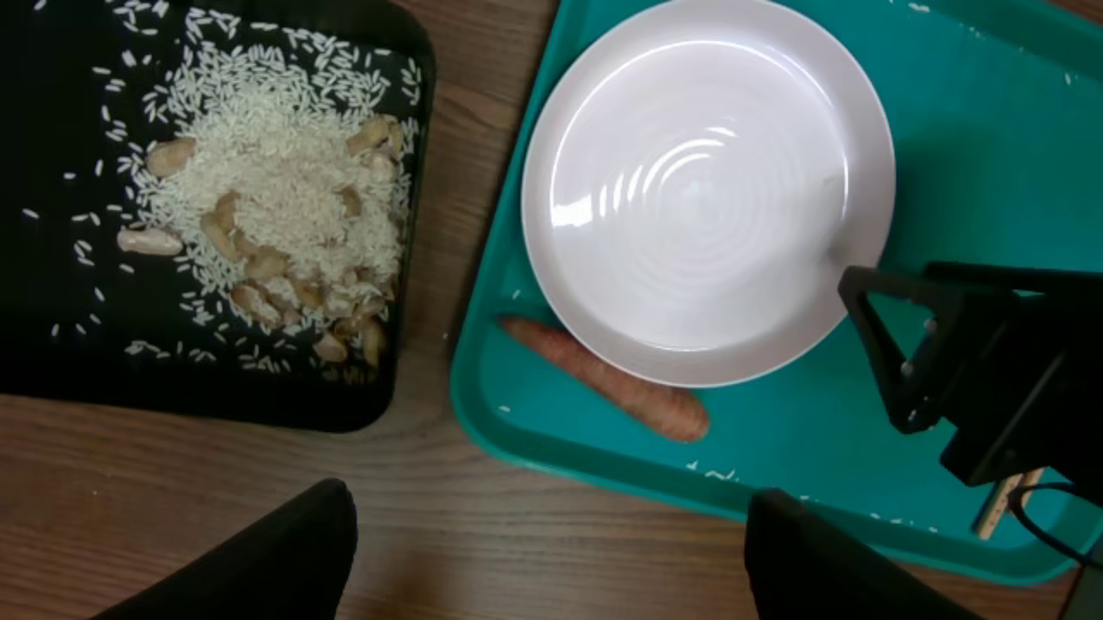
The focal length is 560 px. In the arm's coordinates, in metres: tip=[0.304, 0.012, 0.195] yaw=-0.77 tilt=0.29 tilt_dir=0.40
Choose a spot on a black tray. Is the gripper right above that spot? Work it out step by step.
Black tray: pixel (62, 40)
Where the gripper would land: (507, 304)
Error right in the image ≈ -0.195 m
Error up in the image ≈ 0.120 m
Image right, in the arm's axes = (cos(yaw), sin(yaw)) = (cos(-0.77), sin(-0.77)) = (0.718, -0.696)
Image up, in the arm's axes = (-sin(yaw), cos(yaw)) = (0.696, 0.718)
Move = error right × image right + error up × image up = -0.195 × (0.718, -0.696) + 0.120 × (0.696, 0.718) = (-0.056, 0.222) m
Target = tip + move = (0.304, 0.012) + (-0.056, 0.222) = (0.248, 0.234) m
Distance to move = √((-0.056)² + 0.222²) = 0.229 m
Lined up (within 0.02 m)? 0.229 ≥ 0.02, so no
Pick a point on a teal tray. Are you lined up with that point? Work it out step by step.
Teal tray: pixel (983, 66)
Where the gripper would land: (507, 304)
Error right in the image ≈ 0.248 m
Error up in the image ≈ 0.123 m
Image right, in the arm's axes = (cos(yaw), sin(yaw)) = (cos(-0.77), sin(-0.77)) = (0.718, -0.696)
Image up, in the arm's axes = (-sin(yaw), cos(yaw)) = (0.696, 0.718)
Move = error right × image right + error up × image up = 0.248 × (0.718, -0.696) + 0.123 × (0.696, 0.718) = (0.264, -0.084) m
Target = tip + move = (0.304, 0.012) + (0.264, -0.084) = (0.568, -0.072) m
Distance to move = √(0.264² + (-0.084)²) = 0.277 m
Lined up (within 0.02 m)? 0.277 ≥ 0.02, so no
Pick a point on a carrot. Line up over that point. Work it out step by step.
Carrot: pixel (664, 405)
Where the gripper would land: (507, 304)
Error right in the image ≈ 0.078 m
Error up in the image ≈ -0.051 m
Image right, in the arm's axes = (cos(yaw), sin(yaw)) = (cos(-0.77), sin(-0.77)) = (0.718, -0.696)
Image up, in the arm's axes = (-sin(yaw), cos(yaw)) = (0.696, 0.718)
Move = error right × image right + error up × image up = 0.078 × (0.718, -0.696) + (-0.051) × (0.696, 0.718) = (0.021, -0.091) m
Target = tip + move = (0.304, 0.012) + (0.021, -0.091) = (0.325, -0.079) m
Distance to move = √(0.021² + (-0.091)²) = 0.093 m
Lined up already (within 0.02 m)? 0.093 ≥ 0.02, so no
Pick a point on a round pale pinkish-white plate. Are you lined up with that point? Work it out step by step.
Round pale pinkish-white plate: pixel (710, 190)
Where the gripper would land: (507, 304)
Error right in the image ≈ 0.104 m
Error up in the image ≈ 0.058 m
Image right, in the arm's axes = (cos(yaw), sin(yaw)) = (cos(-0.77), sin(-0.77)) = (0.718, -0.696)
Image up, in the arm's axes = (-sin(yaw), cos(yaw)) = (0.696, 0.718)
Move = error right × image right + error up × image up = 0.104 × (0.718, -0.696) + 0.058 × (0.696, 0.718) = (0.115, -0.031) m
Target = tip + move = (0.304, 0.012) + (0.115, -0.031) = (0.419, -0.019) m
Distance to move = √(0.115² + (-0.031)²) = 0.119 m
Lined up (within 0.02 m)? 0.119 ≥ 0.02, so no
